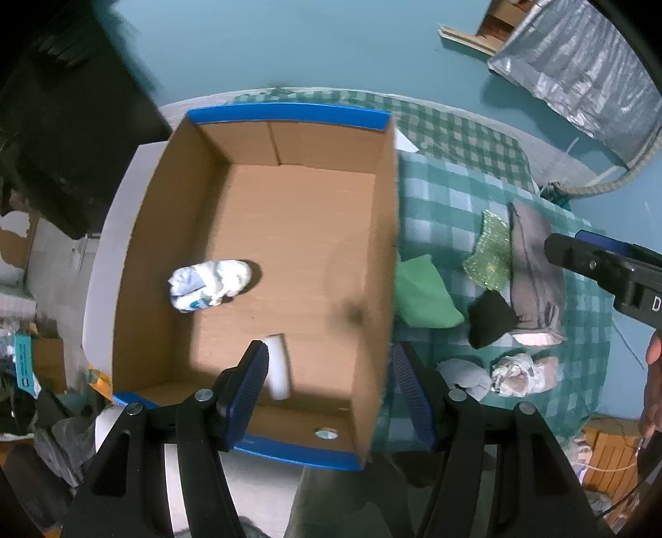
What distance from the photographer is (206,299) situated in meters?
0.242

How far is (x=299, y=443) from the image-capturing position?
170mm

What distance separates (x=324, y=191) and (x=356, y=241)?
0.075m

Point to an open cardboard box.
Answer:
(384,231)

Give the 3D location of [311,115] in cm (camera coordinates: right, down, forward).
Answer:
(-1.8, -16.1, 21.3)

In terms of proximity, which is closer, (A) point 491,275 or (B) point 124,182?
(A) point 491,275

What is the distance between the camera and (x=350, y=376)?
0.263 m

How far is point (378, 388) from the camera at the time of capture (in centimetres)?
15.7

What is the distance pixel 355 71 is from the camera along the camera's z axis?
605 millimetres

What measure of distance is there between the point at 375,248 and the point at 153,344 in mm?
257

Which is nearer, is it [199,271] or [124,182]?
[199,271]

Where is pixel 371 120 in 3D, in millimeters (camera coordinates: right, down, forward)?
(40, -154, 211)

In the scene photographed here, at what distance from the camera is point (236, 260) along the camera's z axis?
10.15 inches

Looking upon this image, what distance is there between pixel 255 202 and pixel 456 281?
0.883 ft

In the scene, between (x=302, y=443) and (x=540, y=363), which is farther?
(x=540, y=363)

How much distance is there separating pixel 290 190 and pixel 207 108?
0.482 feet

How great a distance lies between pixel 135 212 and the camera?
0.296 metres

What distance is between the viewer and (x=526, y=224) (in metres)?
0.266
